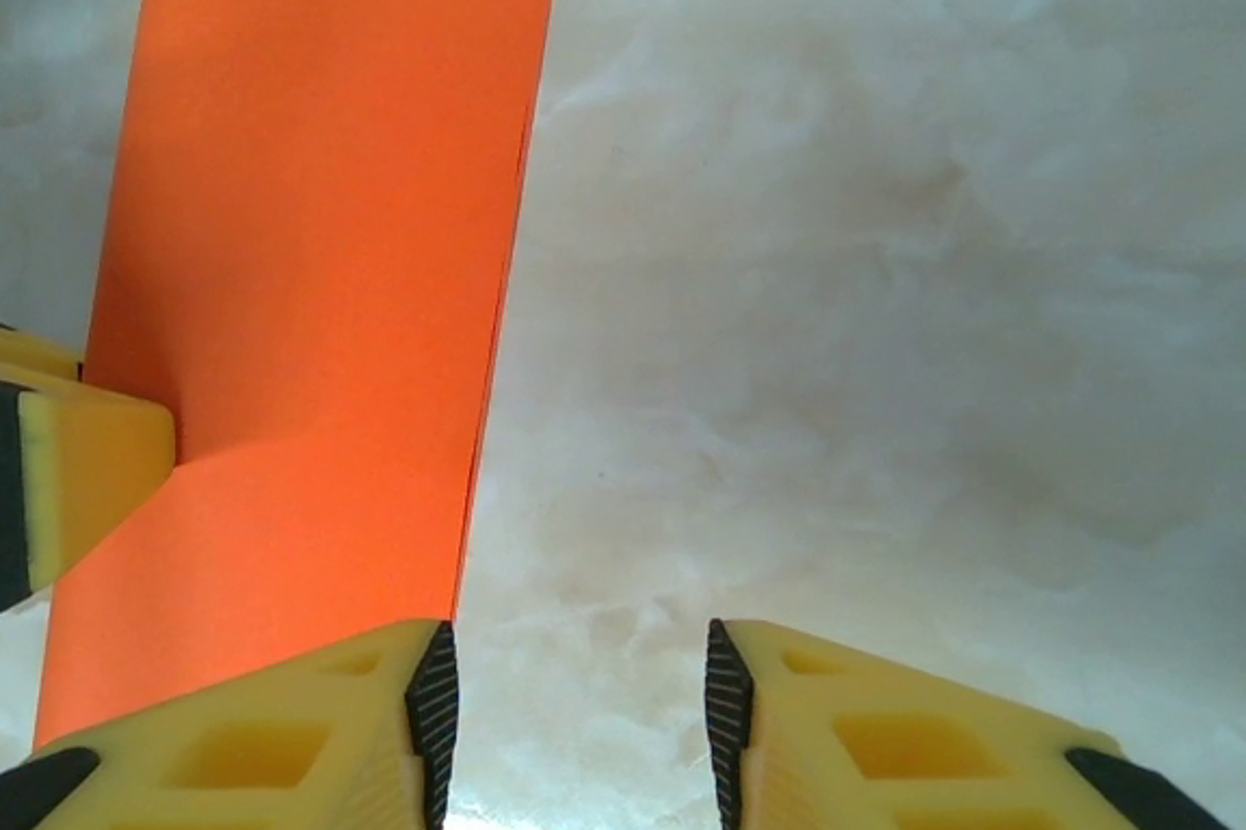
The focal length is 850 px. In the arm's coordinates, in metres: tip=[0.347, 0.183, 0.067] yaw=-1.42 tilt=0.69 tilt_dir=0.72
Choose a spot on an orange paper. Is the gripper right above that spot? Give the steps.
Orange paper: at (314, 195)
Spot straight below the gripper: (717, 582)
Error right in the picture ≈ -0.083 m
Error up in the picture ≈ 0.075 m
Picture right, in the arm's axes = (cos(yaw), sin(yaw)) = (cos(-1.42), sin(-1.42)) = (0.150, -0.989)
Picture up, in the arm's axes = (-sin(yaw), cos(yaw)) = (0.989, 0.150)
Move = error right * picture right + error up * picture up = -0.083 * (0.150, -0.989) + 0.075 * (0.989, 0.150) = (0.062, 0.093) m
New position = tip + move = (0.347, 0.183) + (0.062, 0.093) = (0.409, 0.276) m
Distance to move = sqrt(0.062^2 + 0.093^2) = 0.112 m
Lined up (within 0.02 m)? 0.112 >= 0.02, so no
